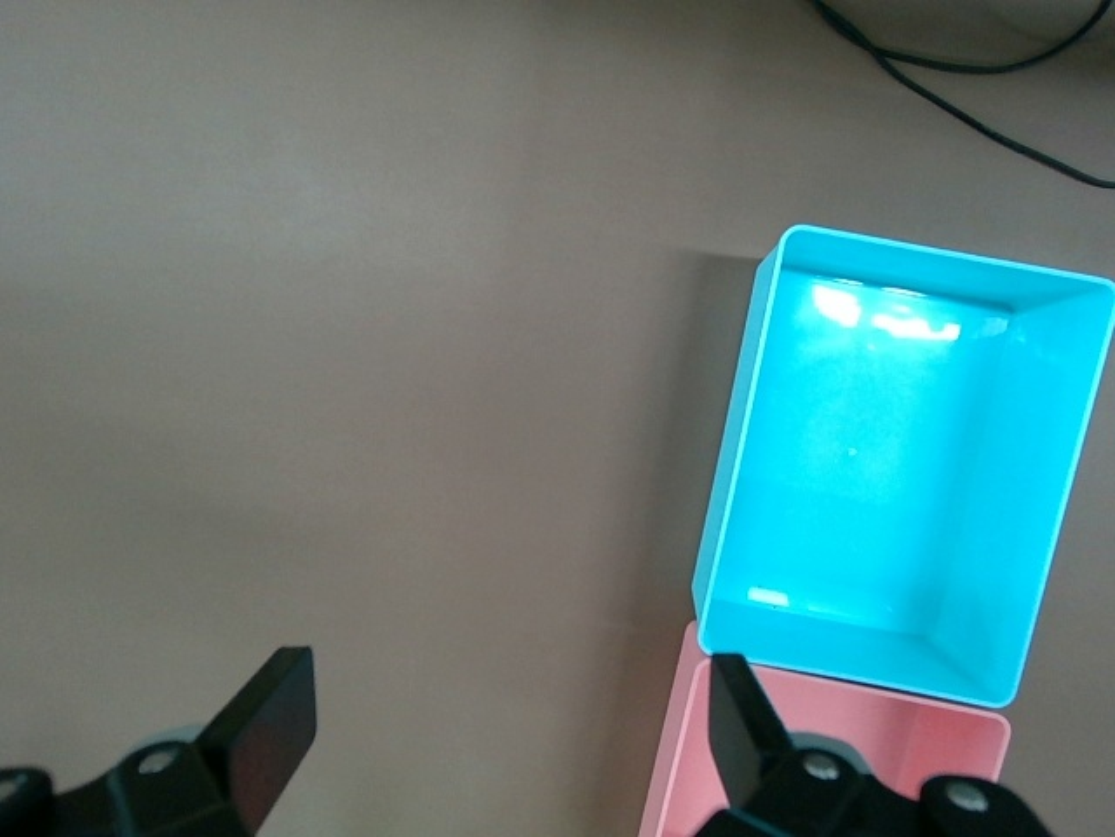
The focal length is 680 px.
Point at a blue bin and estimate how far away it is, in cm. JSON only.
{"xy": [915, 387], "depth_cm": 57.8}
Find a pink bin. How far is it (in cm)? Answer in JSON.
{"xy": [912, 740], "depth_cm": 60.3}
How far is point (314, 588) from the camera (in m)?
0.61
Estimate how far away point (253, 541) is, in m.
0.61
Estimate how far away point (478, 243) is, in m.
0.58
